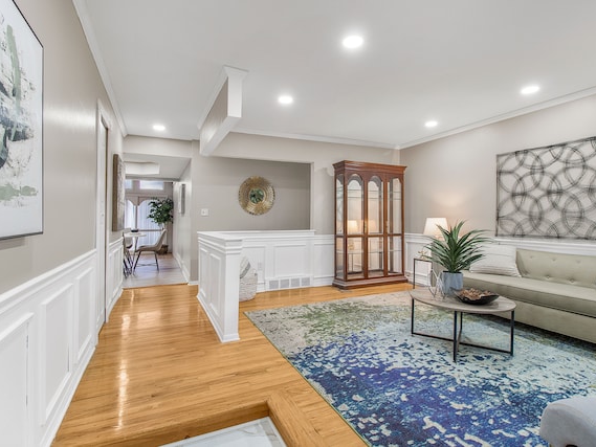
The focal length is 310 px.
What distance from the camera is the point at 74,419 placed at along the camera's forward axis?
1.67 meters

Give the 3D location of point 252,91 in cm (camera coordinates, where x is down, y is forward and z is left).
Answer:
(-140, 331, 48)

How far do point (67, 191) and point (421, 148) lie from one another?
5064mm

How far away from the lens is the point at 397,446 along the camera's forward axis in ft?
4.91

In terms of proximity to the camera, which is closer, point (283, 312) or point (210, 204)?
point (283, 312)

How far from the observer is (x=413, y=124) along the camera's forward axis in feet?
14.6

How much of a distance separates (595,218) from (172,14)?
4.23m

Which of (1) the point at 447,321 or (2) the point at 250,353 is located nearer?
(2) the point at 250,353

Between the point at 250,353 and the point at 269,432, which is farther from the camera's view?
the point at 250,353

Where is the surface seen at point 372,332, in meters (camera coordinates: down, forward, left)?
(1.03, 2.97, -0.71)

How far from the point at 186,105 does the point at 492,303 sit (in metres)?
3.71

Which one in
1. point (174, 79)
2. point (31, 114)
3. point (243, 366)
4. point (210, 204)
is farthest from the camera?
point (210, 204)

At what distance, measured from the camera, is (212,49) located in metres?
2.48

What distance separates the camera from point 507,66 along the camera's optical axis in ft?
8.95

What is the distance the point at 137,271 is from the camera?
647 centimetres

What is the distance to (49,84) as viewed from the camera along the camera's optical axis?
151 cm

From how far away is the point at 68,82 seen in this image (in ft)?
6.00

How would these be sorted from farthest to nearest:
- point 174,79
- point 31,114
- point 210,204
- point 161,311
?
point 210,204 → point 161,311 → point 174,79 → point 31,114

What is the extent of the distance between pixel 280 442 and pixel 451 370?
1.34 m

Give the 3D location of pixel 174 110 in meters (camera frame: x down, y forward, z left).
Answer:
(-1.39, 3.83, 1.52)

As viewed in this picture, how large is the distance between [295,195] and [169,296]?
9.26 ft

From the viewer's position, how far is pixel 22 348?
1.18 metres

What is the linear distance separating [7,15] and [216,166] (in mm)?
4204
